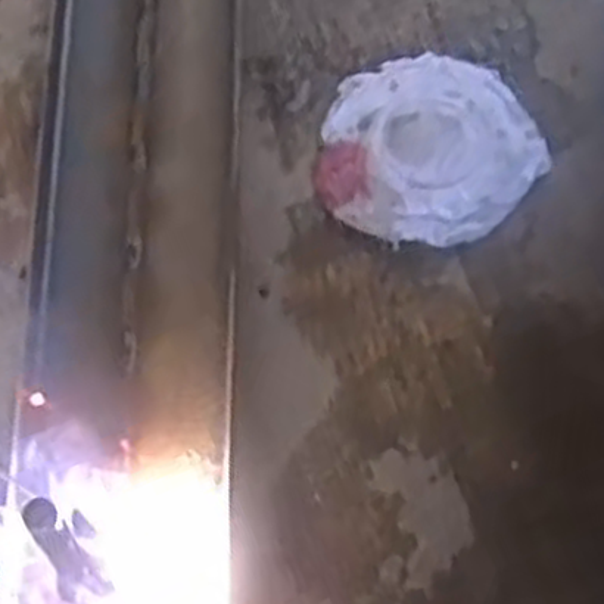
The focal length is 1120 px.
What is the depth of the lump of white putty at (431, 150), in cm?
92.7
